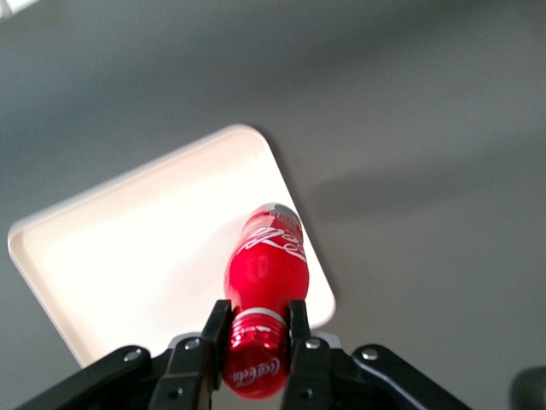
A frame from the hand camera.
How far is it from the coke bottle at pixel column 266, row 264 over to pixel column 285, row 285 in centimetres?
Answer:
Just about 1.6 cm.
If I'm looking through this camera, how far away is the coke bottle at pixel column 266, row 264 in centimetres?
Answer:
Roughly 17.3 cm from the viewpoint.
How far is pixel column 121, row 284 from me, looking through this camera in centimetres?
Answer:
43.8 cm or so.
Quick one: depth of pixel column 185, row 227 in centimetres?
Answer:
41.2 cm, roughly.
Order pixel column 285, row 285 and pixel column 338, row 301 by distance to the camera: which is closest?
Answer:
Pixel column 285, row 285, I think.
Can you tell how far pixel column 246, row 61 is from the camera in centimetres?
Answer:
I'd estimate 36.4 cm.
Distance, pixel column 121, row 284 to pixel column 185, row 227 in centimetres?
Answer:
Looks like 12.4 cm.
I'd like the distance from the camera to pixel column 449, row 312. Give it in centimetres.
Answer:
Close to 41.1 cm.
